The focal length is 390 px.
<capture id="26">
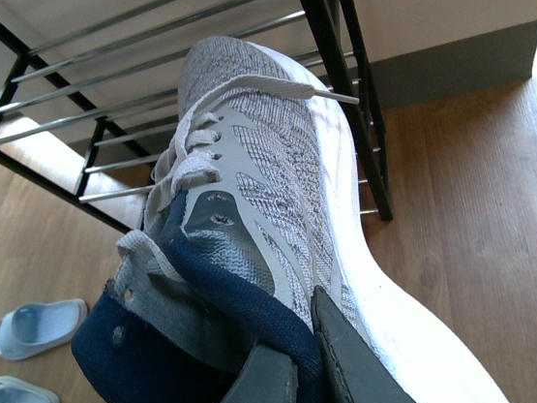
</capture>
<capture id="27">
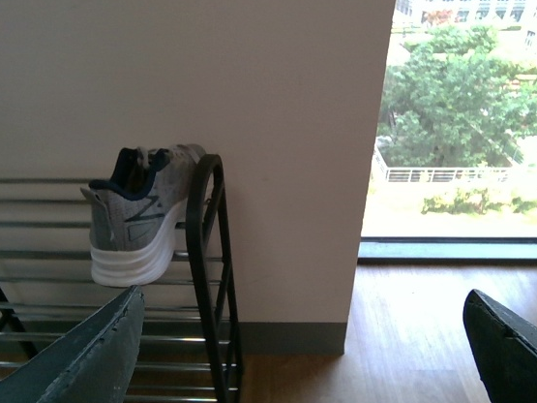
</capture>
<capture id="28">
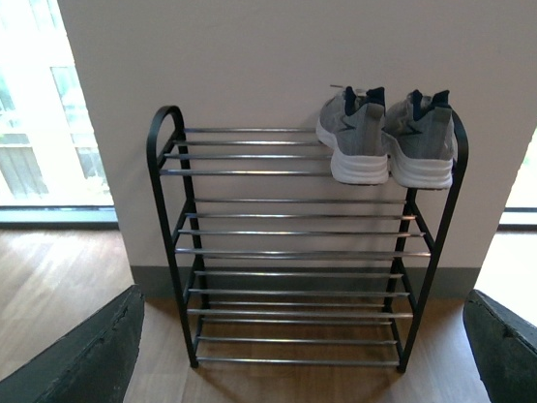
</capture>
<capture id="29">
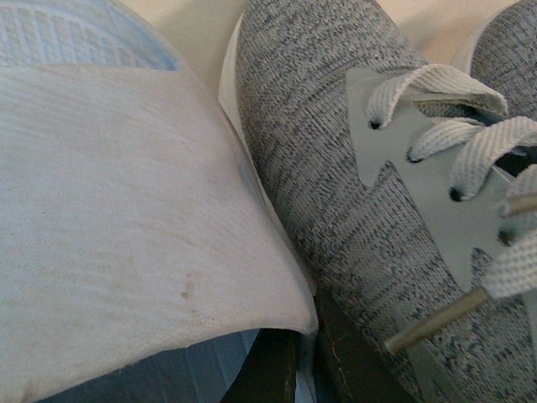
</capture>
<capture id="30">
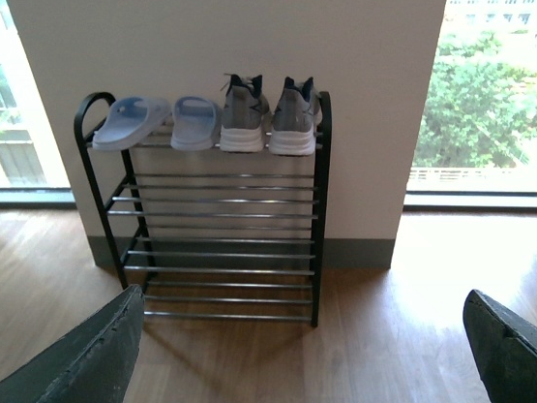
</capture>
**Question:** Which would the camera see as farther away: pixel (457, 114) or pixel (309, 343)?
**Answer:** pixel (457, 114)

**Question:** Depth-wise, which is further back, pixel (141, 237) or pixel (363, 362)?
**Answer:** pixel (141, 237)

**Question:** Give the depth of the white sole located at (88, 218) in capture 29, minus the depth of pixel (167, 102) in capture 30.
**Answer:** -29.5 in

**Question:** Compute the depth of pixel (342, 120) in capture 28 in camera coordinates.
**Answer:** about 21.5 in

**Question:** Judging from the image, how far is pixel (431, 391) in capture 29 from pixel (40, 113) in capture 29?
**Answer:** about 3.8 in

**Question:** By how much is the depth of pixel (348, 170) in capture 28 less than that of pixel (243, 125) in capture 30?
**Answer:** 6.7 in

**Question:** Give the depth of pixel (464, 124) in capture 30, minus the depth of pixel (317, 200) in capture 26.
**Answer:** 43.9 in

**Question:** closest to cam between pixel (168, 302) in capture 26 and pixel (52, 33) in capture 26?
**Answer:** pixel (168, 302) in capture 26

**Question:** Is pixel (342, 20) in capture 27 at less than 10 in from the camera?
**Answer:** no

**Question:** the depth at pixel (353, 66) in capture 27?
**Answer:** about 21.9 in

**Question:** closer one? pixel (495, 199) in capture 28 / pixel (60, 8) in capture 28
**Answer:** pixel (60, 8) in capture 28

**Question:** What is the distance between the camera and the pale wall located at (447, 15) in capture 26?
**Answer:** about 20.4 in

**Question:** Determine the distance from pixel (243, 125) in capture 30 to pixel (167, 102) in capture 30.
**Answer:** about 8.2 in

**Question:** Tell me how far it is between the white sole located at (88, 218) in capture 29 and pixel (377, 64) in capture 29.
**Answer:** about 3.4 in

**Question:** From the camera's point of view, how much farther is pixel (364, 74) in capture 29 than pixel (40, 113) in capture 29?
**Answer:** about 1.2 in

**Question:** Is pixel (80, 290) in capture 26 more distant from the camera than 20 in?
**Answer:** yes

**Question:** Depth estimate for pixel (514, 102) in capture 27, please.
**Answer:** about 39.5 in

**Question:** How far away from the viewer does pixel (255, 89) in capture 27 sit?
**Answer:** about 22.7 in

